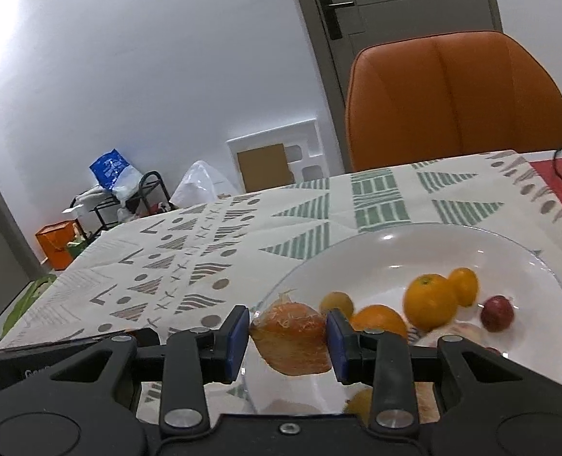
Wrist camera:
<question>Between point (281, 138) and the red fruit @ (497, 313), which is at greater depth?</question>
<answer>point (281, 138)</answer>
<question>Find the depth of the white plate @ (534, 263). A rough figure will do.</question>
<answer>approx. 20 cm</answer>
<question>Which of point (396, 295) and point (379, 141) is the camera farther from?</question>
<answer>point (379, 141)</answer>
